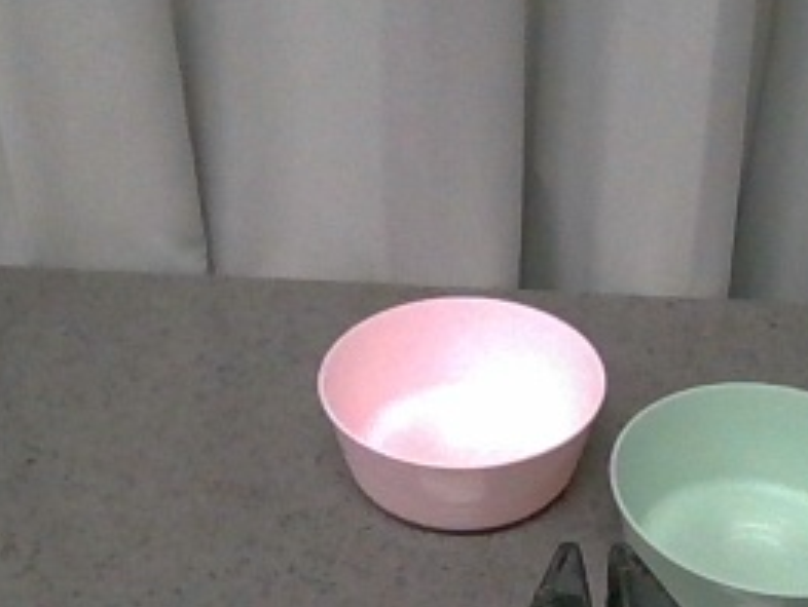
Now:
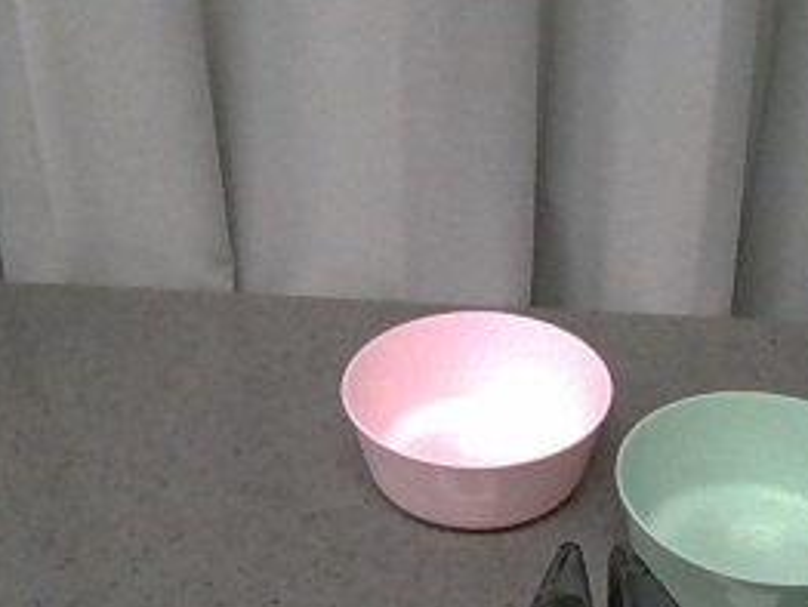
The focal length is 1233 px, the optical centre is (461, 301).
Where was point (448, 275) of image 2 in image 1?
[432, 257]
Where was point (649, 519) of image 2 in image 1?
[645, 520]
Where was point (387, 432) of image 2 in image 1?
[366, 429]
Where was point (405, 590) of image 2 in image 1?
[387, 597]
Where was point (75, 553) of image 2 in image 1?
[37, 559]
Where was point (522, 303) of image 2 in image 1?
[510, 285]
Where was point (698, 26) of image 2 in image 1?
out of view
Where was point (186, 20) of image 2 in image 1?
out of view
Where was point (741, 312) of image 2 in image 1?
[740, 294]
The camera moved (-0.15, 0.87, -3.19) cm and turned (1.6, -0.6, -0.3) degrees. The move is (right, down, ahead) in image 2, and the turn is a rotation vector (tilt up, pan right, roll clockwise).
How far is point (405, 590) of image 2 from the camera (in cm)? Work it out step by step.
Match in image 1: (387, 597)
Lens distortion: small
Corrected for the turn = (387, 597) rotated by (-1.6, 0.6, 0.3) degrees = (398, 633)
Disparity in y = 633 - 590 = 43 px
Pixels from centre = 633 - 301 = 332 px
Depth = (focal length · move down - pixels from centre · move ahead) / disparity = (1233 · 0.87 - 332 · (-3.19)) / 43 = (1072.71 - (-1059.08)) / 43 = 2131.79 / 43 = 49.6 cm
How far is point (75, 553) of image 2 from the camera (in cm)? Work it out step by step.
Match in image 1: (37, 559)
Lens distortion: small
Corrected for the turn = (37, 559) rotated by (-1.6, 0.6, 0.3) degrees = (47, 592)
Disparity in y = 592 - 553 = 39 px
Pixels from centre = 592 - 301 = 291 px
Depth = (focal length · move down - pixels from centre · move ahead) / disparity = (1233 · 0.87 - 291 · (-3.19)) / 39 = (1072.71 - (-928.29)) / 39 = 2001 / 39 = 51.3 cm
